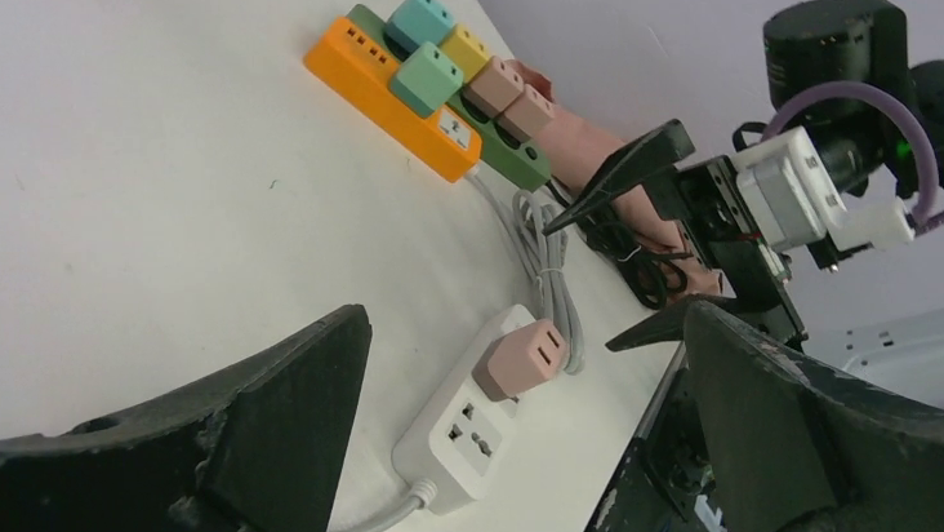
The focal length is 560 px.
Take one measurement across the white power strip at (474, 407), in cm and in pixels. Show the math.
Physical span ≈ 5.4 cm
Edge pixels: (442, 383), (514, 436)
Apparent span = sqrt((514 - 442)^2 + (436 - 383)^2) = 89 px
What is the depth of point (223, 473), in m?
0.078
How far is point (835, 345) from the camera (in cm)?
48.0
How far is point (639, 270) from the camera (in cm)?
66.7
